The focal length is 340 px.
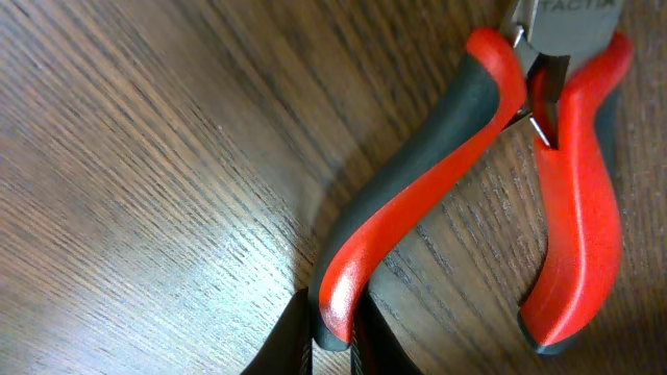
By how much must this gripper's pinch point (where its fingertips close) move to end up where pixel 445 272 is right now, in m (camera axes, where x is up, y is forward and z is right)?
(0.010, 0.000, 0.032)

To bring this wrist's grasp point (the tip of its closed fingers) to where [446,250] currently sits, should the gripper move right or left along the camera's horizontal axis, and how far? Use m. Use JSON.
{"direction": "right", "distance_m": 0.031}

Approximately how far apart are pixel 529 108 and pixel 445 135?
1.8 cm

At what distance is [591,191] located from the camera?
66mm

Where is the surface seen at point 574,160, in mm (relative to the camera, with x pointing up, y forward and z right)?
(5, 63, 45)

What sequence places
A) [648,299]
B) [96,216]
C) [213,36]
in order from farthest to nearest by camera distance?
[648,299] > [96,216] > [213,36]

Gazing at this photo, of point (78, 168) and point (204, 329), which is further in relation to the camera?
point (204, 329)

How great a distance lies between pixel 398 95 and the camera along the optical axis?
0.221ft

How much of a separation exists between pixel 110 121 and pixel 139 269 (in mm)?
43

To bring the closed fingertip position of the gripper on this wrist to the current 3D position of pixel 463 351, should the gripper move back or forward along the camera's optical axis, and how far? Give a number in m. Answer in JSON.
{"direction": "forward", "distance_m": 0.023}

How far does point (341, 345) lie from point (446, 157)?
51 mm

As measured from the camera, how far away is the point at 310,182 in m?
0.078

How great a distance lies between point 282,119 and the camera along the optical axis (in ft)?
0.228

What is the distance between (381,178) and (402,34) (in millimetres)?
27

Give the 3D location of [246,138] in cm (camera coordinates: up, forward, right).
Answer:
(1.1, 7.2, -1.9)

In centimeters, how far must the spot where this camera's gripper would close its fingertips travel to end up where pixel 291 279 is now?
1.4

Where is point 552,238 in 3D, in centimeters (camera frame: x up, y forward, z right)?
(-1.2, 7.9, 5.1)

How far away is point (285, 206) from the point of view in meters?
0.082

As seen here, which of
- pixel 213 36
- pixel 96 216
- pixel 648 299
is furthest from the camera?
pixel 648 299

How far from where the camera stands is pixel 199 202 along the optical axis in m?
0.080

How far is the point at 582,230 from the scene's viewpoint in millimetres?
70

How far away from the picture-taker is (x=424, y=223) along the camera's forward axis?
86 mm

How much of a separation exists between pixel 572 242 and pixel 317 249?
0.059 m

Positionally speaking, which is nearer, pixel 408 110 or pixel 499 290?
pixel 408 110

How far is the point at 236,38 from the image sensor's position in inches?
2.39

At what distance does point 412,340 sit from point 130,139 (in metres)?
0.102

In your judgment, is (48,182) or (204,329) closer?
(48,182)
